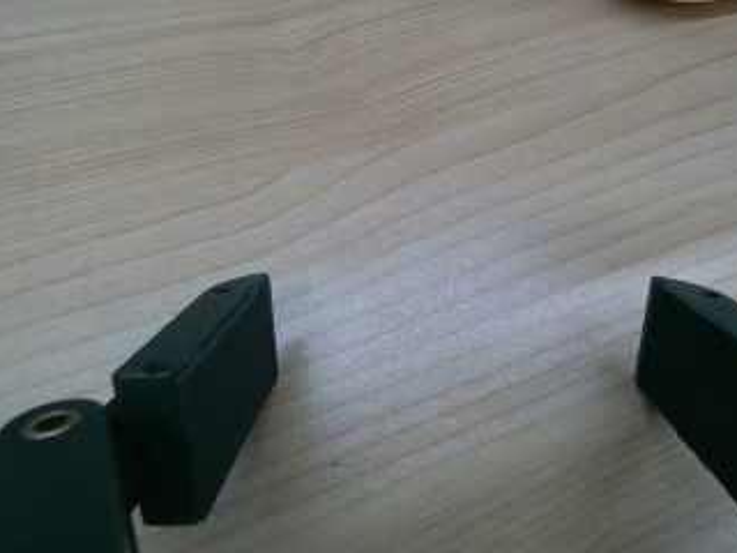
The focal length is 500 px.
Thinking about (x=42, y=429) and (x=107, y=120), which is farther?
(x=107, y=120)

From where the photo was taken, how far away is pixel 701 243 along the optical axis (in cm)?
11.5

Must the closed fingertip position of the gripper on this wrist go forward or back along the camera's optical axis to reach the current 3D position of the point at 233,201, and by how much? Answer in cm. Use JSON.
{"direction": "forward", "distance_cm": 1.8}

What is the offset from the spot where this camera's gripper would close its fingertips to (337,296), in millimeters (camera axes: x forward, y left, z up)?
(4, 26, 3)

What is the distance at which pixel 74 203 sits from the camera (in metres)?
0.133

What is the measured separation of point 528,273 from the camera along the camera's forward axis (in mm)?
115

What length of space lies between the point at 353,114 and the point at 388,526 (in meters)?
0.105

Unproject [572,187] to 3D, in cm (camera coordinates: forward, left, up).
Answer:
(12.6, -5.3, 2.3)

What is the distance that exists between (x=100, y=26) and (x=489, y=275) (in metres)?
0.148

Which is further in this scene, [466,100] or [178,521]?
[466,100]

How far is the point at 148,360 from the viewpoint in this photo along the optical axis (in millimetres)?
68

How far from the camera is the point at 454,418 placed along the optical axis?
0.331 feet

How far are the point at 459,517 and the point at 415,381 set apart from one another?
0.027 metres

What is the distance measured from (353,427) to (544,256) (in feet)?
0.194

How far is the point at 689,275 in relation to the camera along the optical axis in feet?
0.364

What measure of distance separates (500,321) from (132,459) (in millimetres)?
75

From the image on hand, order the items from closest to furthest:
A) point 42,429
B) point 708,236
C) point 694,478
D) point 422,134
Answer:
1. point 42,429
2. point 694,478
3. point 708,236
4. point 422,134

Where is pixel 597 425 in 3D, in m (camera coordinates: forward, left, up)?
(0.097, -0.046, -0.030)

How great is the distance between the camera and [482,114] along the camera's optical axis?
0.140 m

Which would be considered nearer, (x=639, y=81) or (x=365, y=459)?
(x=365, y=459)

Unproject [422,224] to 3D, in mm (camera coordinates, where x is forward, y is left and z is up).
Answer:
(123, -14, 13)

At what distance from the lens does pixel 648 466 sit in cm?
9.3

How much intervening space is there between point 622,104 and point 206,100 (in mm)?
120

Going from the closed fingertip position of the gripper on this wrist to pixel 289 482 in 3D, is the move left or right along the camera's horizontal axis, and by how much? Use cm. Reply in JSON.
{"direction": "left", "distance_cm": 3.4}

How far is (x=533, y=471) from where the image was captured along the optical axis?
95 millimetres

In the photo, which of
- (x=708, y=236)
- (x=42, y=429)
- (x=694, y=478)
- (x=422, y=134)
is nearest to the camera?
(x=42, y=429)

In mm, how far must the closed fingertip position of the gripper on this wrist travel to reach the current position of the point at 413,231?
23
